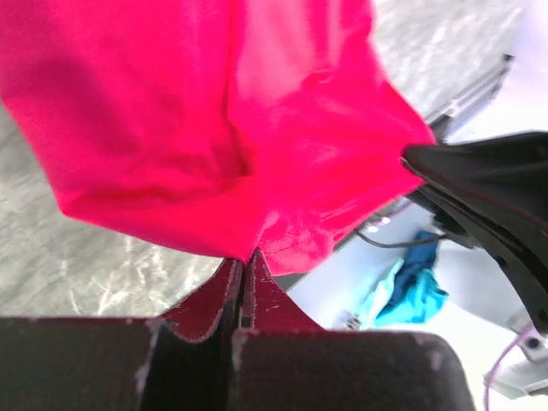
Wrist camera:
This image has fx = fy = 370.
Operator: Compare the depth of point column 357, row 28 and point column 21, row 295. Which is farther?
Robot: Point column 357, row 28.
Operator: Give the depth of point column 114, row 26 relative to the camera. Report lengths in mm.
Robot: 138 mm.
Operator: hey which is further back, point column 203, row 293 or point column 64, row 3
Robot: Point column 64, row 3.
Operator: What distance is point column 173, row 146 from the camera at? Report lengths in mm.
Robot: 179 mm.
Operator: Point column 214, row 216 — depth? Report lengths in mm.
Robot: 158 mm.
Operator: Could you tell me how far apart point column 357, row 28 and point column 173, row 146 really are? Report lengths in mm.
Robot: 138 mm.
